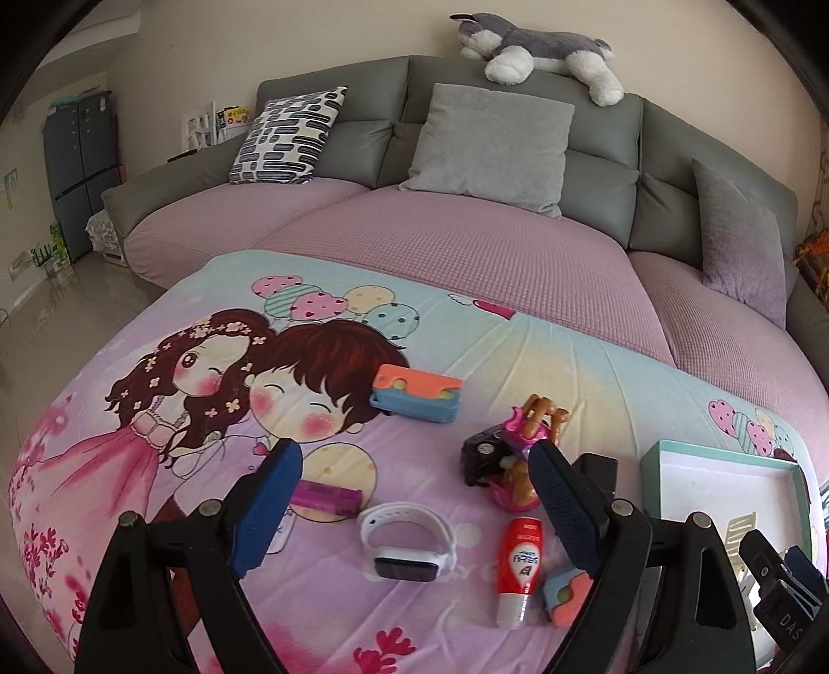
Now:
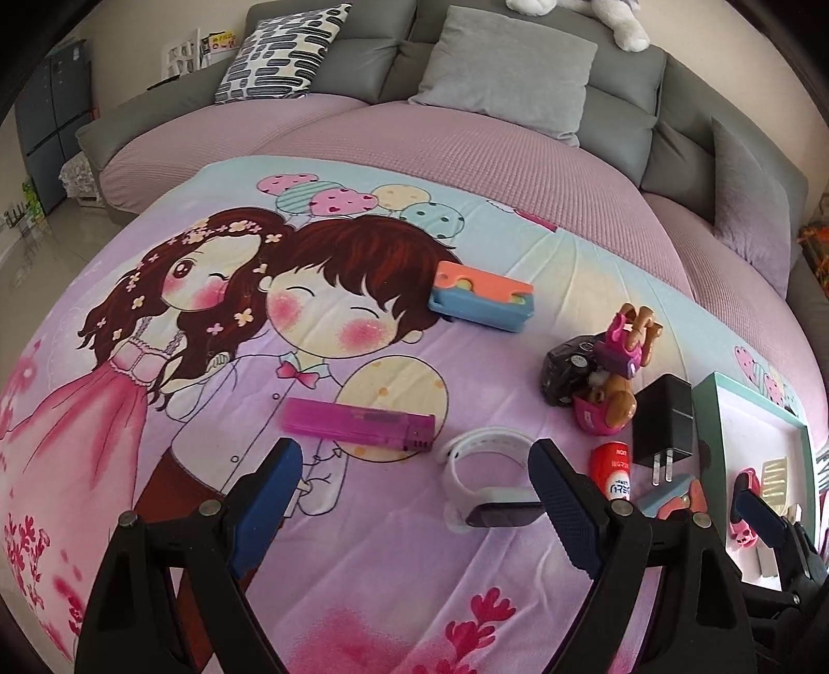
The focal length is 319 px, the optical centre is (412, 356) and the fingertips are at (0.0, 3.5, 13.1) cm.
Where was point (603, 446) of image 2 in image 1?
[513, 521]
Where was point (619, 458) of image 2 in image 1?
[527, 531]
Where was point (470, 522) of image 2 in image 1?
[381, 573]
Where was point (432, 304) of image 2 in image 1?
[372, 401]
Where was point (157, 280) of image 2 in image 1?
[169, 366]
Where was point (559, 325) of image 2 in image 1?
[492, 412]
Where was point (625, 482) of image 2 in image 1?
[531, 553]
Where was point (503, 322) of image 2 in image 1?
[430, 415]
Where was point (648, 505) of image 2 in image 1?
[558, 575]
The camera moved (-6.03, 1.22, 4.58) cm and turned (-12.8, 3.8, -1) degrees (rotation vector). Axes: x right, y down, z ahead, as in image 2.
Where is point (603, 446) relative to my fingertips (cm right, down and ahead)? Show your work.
In image 1: (513, 521)
Lens distortion: too large to triangulate
Depth ≈ 15.7 cm
Right of the camera ≈ 11.2 cm
Down from the camera ≈ 5.2 cm
From the fingertips = (right, down, depth) - fingertips = (11.2, 5.2, 15.7) - (0.0, 3.5, 13.1) = (11.2, 1.7, 2.6) cm
Between the fingers? no
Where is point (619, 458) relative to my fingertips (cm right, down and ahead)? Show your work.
In image 1: (527, 531)
Lens distortion: too large to triangulate
Depth ≈ 14.8 cm
Right of the camera ≈ 11.9 cm
Down from the camera ≈ 5.8 cm
From the fingertips = (right, down, depth) - fingertips = (11.9, 5.8, 14.8) - (0.0, 3.5, 13.1) = (11.9, 2.3, 1.7) cm
Between the fingers? no
